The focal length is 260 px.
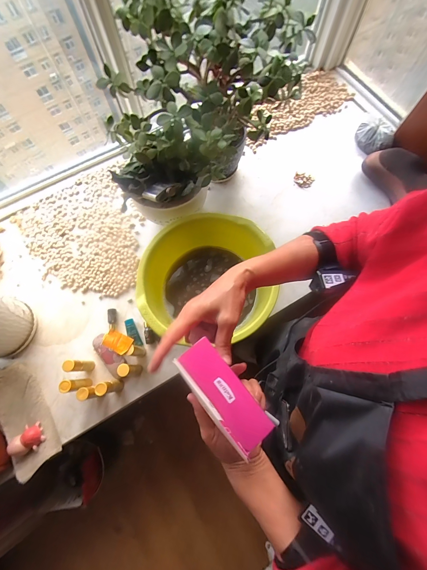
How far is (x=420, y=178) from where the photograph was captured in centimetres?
90.7

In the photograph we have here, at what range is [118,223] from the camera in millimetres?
953

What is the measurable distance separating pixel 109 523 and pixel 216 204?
1557 millimetres

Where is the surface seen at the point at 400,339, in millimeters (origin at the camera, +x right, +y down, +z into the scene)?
(171, 50, 235)

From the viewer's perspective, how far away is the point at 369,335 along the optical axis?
25.8 cm

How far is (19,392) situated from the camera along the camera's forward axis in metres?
0.773

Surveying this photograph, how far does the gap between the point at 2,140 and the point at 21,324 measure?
739 millimetres

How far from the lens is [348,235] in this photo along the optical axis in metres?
0.385

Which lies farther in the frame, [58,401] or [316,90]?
[316,90]

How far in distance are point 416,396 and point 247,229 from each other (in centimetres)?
59.1

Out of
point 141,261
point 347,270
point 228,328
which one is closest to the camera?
point 228,328

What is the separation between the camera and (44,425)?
730 millimetres

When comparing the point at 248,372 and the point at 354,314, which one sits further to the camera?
the point at 248,372

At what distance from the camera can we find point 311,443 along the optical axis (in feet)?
0.915

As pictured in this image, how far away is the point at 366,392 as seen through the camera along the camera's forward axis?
9.30 inches

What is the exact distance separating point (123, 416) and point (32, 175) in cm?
115.5

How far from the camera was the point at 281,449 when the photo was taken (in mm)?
417

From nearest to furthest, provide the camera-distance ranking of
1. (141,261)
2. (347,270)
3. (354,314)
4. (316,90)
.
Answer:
(354,314), (347,270), (141,261), (316,90)

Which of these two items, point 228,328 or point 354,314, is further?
point 228,328

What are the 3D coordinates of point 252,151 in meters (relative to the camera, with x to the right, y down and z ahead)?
(0.158, -0.544, 1.049)

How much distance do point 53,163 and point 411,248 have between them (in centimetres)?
130.9

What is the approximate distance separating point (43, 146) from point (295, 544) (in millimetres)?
1390

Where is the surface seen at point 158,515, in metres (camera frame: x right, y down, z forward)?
(-0.273, 1.143, 1.273)
